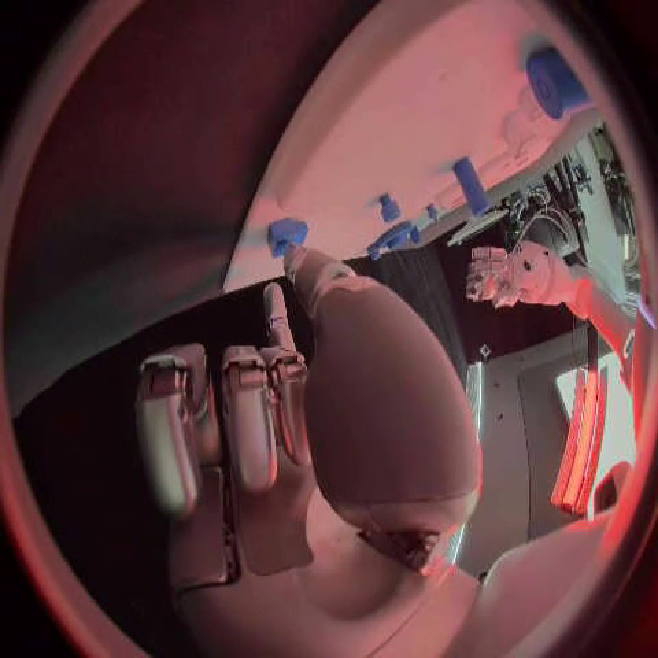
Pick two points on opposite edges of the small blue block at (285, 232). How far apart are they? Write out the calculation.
Actual size ≈ 1.5 cm
Opposite edges: (279, 220), (291, 243)
Size in pixels = √((291 − 279)² + (243 − 220)²) = 26 px
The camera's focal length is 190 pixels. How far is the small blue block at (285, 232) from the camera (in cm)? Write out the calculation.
Distance = focal length × actual size / size in pixels = 190 × 1.5 / 26 = 11.0 cm
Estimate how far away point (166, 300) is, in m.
0.121
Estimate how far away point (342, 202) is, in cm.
10.0
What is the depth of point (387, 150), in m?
0.069
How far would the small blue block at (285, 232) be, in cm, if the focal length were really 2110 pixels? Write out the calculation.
Distance = focal length × actual size / size in pixels = 2110 × 1.5 / 26 = 121.7 cm
